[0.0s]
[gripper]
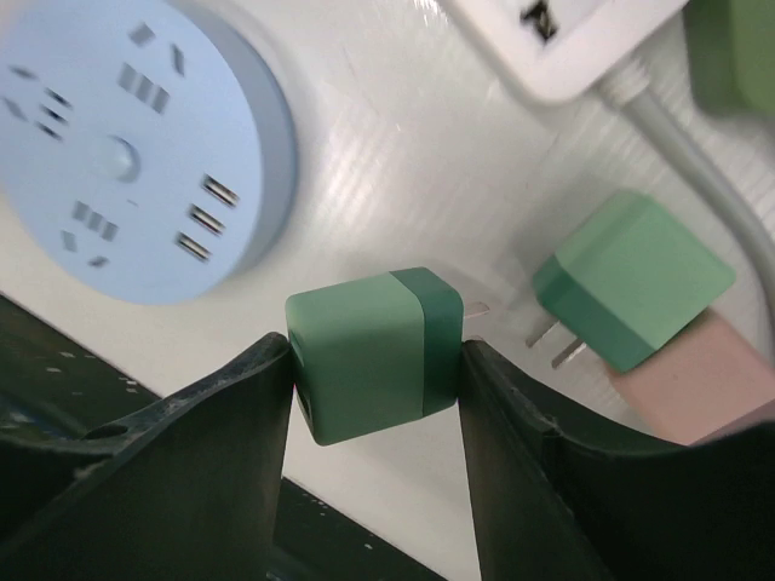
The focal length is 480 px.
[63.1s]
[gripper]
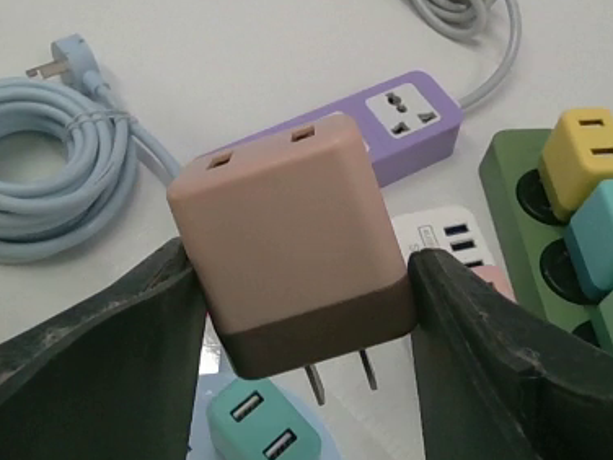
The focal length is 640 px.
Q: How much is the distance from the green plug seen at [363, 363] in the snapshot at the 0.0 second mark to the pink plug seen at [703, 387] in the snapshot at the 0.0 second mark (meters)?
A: 0.110m or so.
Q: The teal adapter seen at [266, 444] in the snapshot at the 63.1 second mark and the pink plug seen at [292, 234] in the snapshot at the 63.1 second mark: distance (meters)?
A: It comes to 0.126m.
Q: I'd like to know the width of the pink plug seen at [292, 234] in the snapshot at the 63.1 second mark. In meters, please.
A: roughly 0.039m
